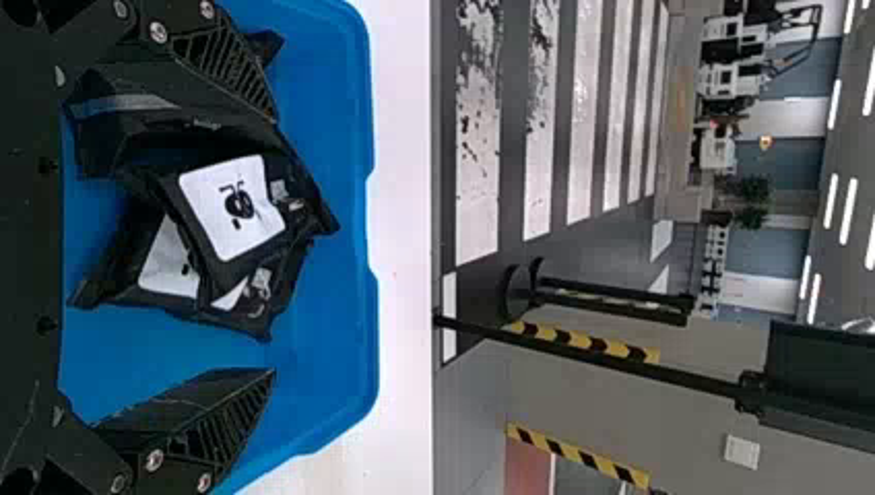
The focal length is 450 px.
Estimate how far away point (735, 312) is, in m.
10.933
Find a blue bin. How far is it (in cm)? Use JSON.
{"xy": [135, 351], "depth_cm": 28.6}
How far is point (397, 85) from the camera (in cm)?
46.3
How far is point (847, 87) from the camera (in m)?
8.665
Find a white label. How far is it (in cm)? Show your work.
Pixel: (223, 188)
Edges: (218, 166), (257, 246)
Apparent size = sqrt((257 - 218)**2 + (246 - 166)**2) = 89 px
Physical size ~ 5.5 cm
Depth = focal length * physical size / apparent size = 450 * 5.5 / 89 = 27.8 cm
